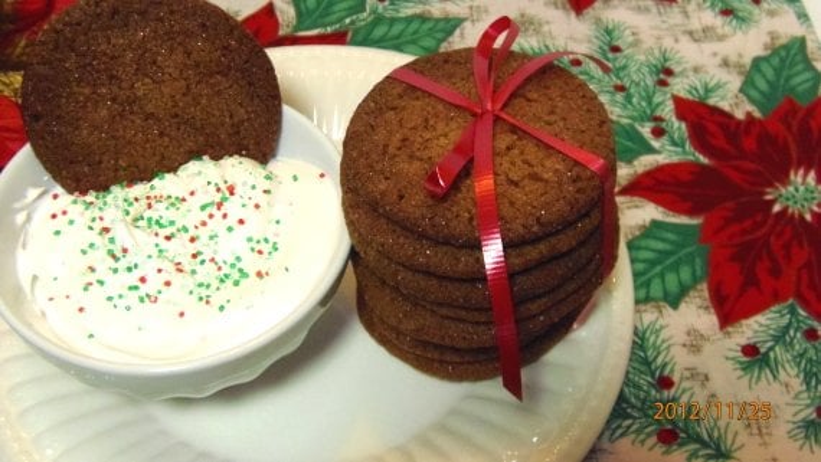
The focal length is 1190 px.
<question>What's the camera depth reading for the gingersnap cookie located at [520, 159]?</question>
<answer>approx. 13.0 in</answer>
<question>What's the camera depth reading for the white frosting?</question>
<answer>approx. 13.7 in</answer>
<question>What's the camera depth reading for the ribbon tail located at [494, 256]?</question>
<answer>approx. 12.4 in</answer>
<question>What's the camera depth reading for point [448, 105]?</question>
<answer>approx. 13.6 in</answer>
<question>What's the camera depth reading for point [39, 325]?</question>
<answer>approx. 13.4 in</answer>
